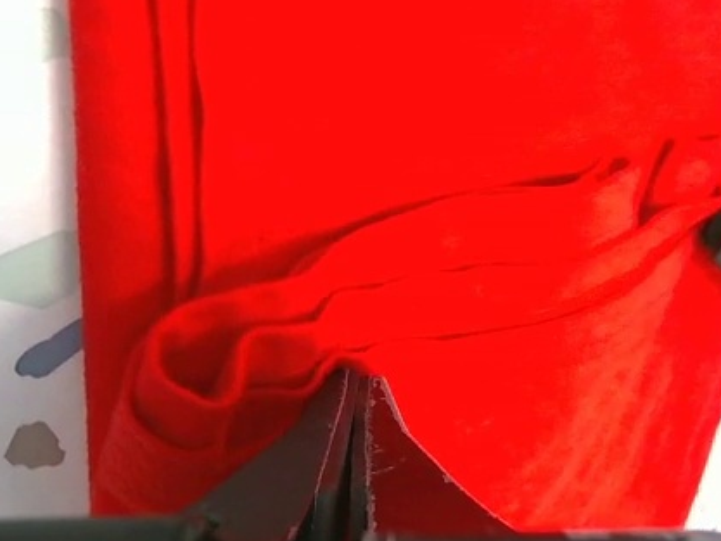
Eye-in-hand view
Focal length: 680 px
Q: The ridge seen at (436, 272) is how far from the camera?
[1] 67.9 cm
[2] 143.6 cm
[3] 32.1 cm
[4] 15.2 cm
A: [4]
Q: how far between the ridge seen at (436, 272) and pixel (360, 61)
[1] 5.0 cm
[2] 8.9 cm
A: [1]
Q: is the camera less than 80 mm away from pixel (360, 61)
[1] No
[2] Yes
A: [1]
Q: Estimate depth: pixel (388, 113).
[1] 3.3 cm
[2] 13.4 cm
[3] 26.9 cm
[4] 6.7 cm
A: [2]
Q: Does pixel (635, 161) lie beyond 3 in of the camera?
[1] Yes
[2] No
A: [1]
